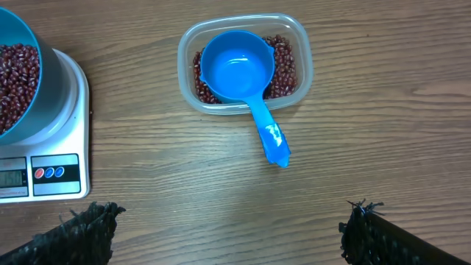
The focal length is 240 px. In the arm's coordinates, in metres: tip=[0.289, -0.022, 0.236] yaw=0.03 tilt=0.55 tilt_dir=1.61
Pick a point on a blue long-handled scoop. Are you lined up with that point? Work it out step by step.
Blue long-handled scoop: at (235, 67)
Spot straight below the gripper: (235, 176)
Gap right in the image ≈ -0.001 m
Gap up in the image ≈ 0.149 m
Image right, in the arm's axes = (cos(yaw), sin(yaw)) = (cos(0.03), sin(0.03)) = (1.000, 0.030)
Image up, in the arm's axes = (-sin(yaw), cos(yaw)) = (-0.030, 1.000)
Move = gap right · image right + gap up · image up = -0.001 · (1.000, 0.030) + 0.149 · (-0.030, 1.000) = (-0.005, 0.149) m
Target = tip + move = (0.289, -0.022) + (-0.005, 0.149) = (0.284, 0.127) m
Distance to move = √((-0.005)² + 0.149²) = 0.149 m
Lined up (within 0.02 m)? 0.149 ≥ 0.02, so no
